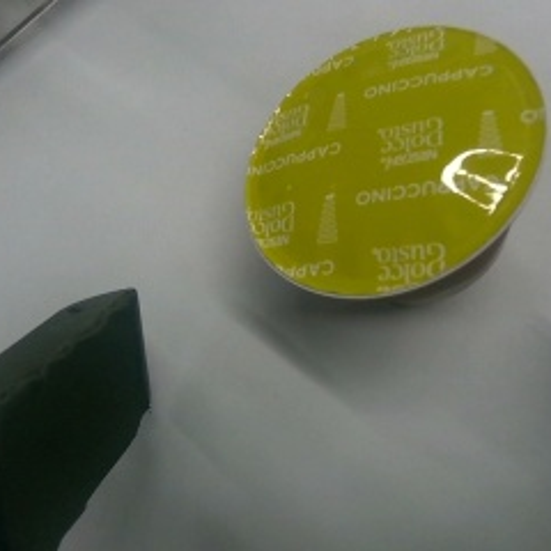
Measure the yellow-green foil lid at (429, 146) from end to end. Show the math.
Real span ≈ 5.2 cm
Edges: (252, 235), (537, 92)
Span in the image = √((537 - 252)² + (235 - 92)²) = 319 px
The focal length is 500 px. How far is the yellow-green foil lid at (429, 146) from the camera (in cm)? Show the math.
Depth = focal length × real span / span in the image = 500 × 5.2 / 319 = 8.2 cm
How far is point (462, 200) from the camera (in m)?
0.07
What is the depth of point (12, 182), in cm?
11.9
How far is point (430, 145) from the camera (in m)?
0.08
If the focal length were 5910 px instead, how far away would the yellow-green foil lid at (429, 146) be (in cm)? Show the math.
Depth = focal length × real span / span in the image = 5910 × 5.2 / 319 = 96.3 cm
